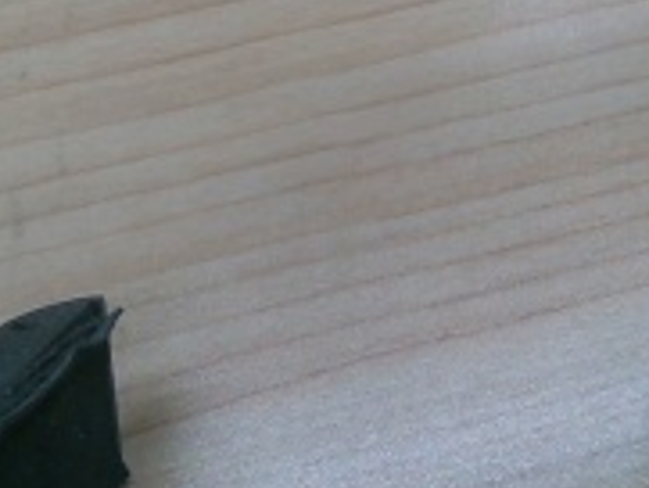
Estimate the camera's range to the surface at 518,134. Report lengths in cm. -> 12.9
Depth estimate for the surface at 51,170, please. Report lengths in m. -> 0.129
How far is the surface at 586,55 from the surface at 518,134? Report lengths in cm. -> 2.2
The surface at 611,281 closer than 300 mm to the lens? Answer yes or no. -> yes
